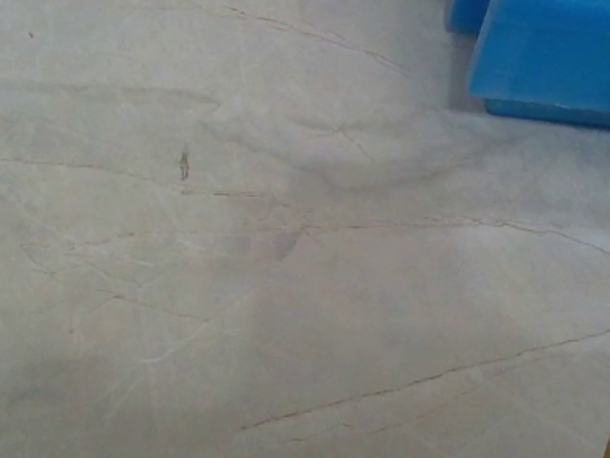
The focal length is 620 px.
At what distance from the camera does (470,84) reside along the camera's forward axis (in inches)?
6.87

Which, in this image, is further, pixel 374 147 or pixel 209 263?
pixel 374 147

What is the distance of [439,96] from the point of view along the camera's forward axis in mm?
210

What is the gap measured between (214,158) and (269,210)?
26 millimetres

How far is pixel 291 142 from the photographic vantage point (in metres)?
0.194

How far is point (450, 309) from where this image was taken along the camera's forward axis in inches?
6.35

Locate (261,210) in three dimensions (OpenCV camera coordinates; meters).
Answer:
(-0.012, -0.005, 0.178)

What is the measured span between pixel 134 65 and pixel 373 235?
4.15 inches

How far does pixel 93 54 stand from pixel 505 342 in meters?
0.165

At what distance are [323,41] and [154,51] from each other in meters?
0.060

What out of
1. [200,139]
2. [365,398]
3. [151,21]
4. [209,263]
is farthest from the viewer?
[151,21]

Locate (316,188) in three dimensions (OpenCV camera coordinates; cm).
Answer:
(0.3, -1.2, 18.4)

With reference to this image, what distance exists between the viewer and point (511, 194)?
186mm

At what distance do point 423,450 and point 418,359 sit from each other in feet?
0.073

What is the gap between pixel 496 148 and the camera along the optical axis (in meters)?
0.197

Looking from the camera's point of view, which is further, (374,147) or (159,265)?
(374,147)

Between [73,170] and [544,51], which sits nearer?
[544,51]

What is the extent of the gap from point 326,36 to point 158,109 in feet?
0.227

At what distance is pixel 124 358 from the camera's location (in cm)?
14.8

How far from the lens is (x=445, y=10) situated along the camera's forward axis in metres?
0.241

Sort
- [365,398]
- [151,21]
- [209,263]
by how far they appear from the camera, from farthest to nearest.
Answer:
1. [151,21]
2. [209,263]
3. [365,398]

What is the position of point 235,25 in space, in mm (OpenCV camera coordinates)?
(-26, -75, 229)

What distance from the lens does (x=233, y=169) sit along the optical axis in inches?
7.34
